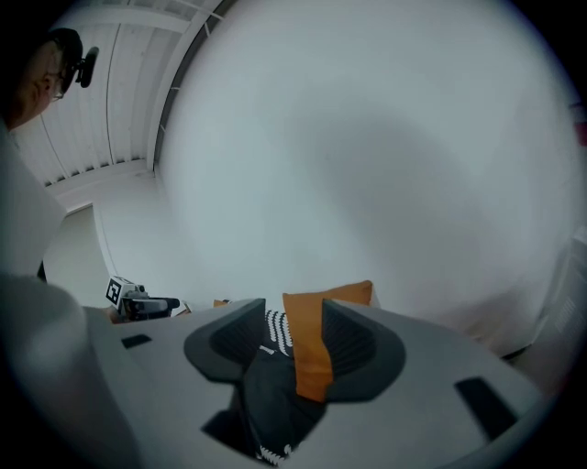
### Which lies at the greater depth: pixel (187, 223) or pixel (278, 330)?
Pixel (187, 223)

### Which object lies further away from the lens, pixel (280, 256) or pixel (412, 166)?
Pixel (280, 256)

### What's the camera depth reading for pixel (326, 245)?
Roughly 46.2 centimetres

